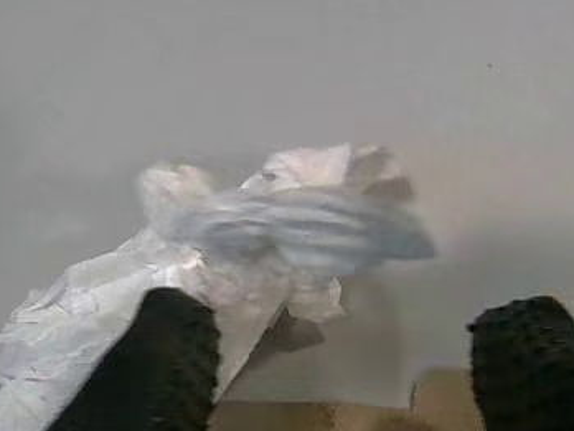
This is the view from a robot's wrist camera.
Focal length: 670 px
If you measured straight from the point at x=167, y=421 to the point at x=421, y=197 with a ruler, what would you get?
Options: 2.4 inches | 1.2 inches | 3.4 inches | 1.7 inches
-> 3.4 inches
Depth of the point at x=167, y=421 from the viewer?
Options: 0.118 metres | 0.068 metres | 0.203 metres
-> 0.068 metres
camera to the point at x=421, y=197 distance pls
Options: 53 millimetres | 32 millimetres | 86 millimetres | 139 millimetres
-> 139 millimetres
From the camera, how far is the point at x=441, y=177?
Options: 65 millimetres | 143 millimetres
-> 143 millimetres
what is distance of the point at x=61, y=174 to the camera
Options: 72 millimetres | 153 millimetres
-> 153 millimetres
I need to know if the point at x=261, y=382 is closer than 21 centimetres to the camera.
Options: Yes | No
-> Yes
